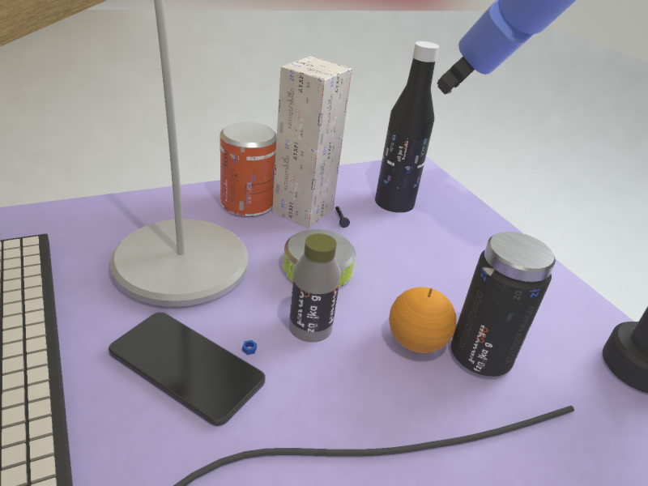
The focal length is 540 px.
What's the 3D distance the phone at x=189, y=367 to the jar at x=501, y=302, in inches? 12in.
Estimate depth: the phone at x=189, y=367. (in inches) 20in.
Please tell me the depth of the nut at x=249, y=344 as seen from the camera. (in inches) 21in.
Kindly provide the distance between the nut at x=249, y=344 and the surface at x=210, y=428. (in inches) 4in.
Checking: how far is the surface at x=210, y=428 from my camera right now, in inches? 18in.
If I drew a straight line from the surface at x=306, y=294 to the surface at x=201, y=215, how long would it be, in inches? 11in.
